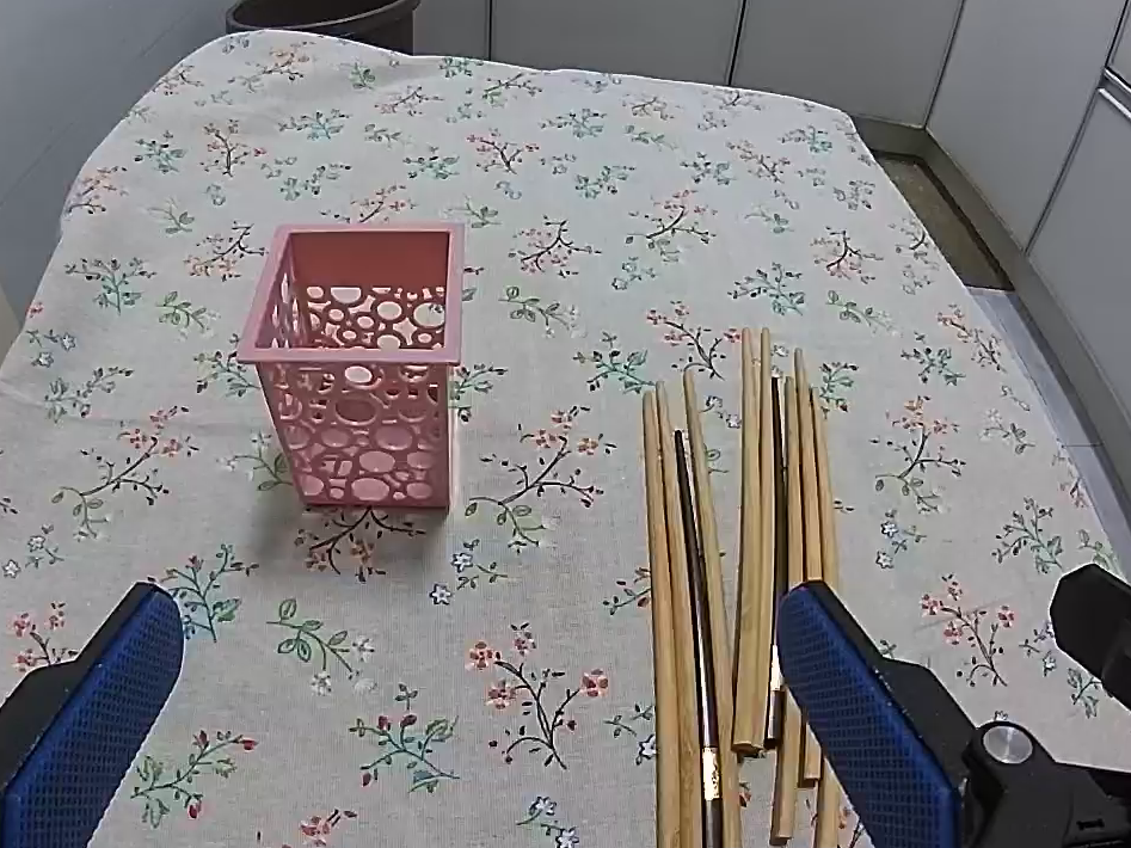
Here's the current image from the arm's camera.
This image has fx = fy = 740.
The pink lattice holder width (cm)? Roughly is fine. Answer in JSON. Answer: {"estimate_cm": 7}
How long is the pink lattice holder please (cm)? Roughly is fine. Answer in JSON. Answer: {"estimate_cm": 12}
How far would I have to move to get from the dark bin @ <335, 2> to the pink lattice holder @ <348, 326> in a straight line (cm)? Roughly is fine. Answer in JSON. Answer: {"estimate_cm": 82}
